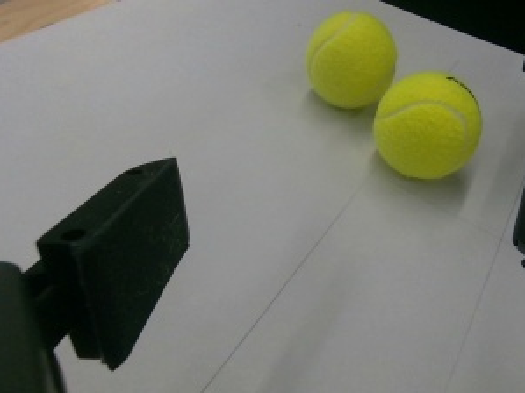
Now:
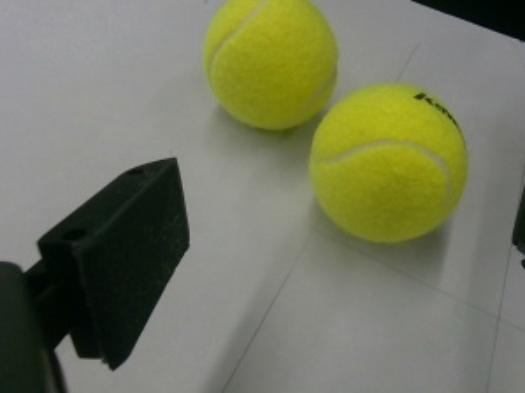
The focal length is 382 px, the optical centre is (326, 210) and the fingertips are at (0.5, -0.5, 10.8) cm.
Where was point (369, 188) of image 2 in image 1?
[413, 130]
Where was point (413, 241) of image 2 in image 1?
[443, 180]
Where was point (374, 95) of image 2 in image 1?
[421, 75]
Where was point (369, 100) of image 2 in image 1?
[417, 78]
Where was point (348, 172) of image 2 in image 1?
[400, 121]
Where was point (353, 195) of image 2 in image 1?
[402, 136]
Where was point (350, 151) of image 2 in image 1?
[402, 108]
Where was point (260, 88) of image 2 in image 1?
[345, 74]
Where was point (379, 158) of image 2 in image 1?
[421, 111]
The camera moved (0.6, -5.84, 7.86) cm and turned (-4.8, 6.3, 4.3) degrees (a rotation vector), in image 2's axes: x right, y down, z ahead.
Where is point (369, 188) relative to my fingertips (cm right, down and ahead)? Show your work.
Same point in image 1: (413, 130)
Lens distortion: small
Corrected for the turn = (413, 130) rotated by (4.8, -6.3, -4.3) degrees = (364, 93)
Parallax in y = 93 - 188 = -95 px
Pixels from centre = 93 - 210 = -117 px
Depth = (focal length · move down - pixels from centre · move ahead) / parallax = (382 · (-5.84) - (-117) · 7.86) / (-95) = (-2230.88 - (-919.62)) / (-95) = -1311.26 / (-95) = 13.8 cm
Right of the camera = (x - centre x) · depth / focal length = (369 - 326) · 13.8 / 382 = 1.6 cm
Down from the camera = (y - centre y) · depth / focal length = (188 - 210) · 13.8 / 382 = -0.8 cm
Offset = (right, down, depth) - fingertips = (1.6, -0.8, 13.8) - (0.5, -0.5, 10.8) = (1.1, -0.3, 3.0) cm
Would closing now pinch that exact spot? no
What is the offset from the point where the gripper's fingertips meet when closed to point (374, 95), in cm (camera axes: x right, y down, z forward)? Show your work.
Same point in image 1: (421, 75)
Lens distortion: small
Corrected for the turn = (421, 75) rotated by (4.8, -6.3, -4.3) degrees = (368, 36)
Parallax in y = 36 - 95 = -59 px
Pixels from centre = 36 - 210 = -174 px
Depth = (focal length · move down - pixels from centre · move ahead) / parallax = (382 · (-5.84) - (-174) · 7.86) / (-59) = (-2230.88 - (-1367.64)) / (-59) = -863.24 / (-59) = 14.6 cm
Right of the camera = (x - centre x) · depth / focal length = (374 - 326) · 14.6 / 382 = 1.8 cm
Down from the camera = (y - centre y) · depth / focal length = (95 - 210) · 14.6 / 382 = -4.4 cm
Offset = (right, down, depth) - fingertips = (1.8, -4.4, 14.6) - (0.5, -0.5, 10.8) = (1.3, -3.9, 3.8) cm
Would closing now pinch that exact spot? no
